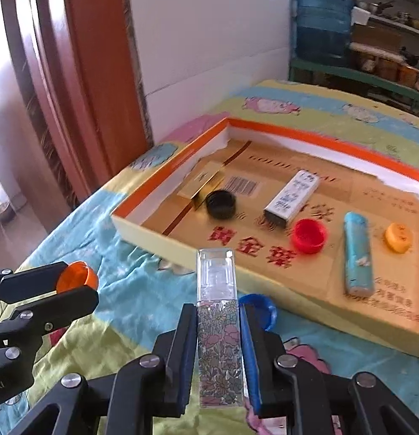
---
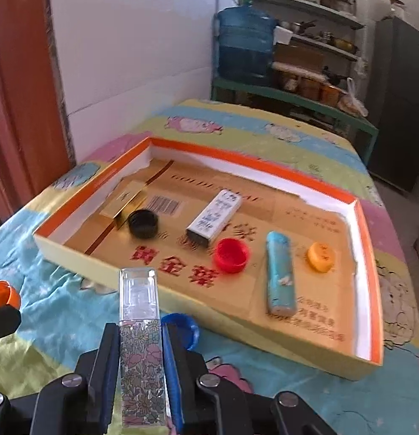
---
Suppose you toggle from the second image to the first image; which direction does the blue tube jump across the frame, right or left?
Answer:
right
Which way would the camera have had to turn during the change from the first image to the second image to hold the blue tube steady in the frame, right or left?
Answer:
left
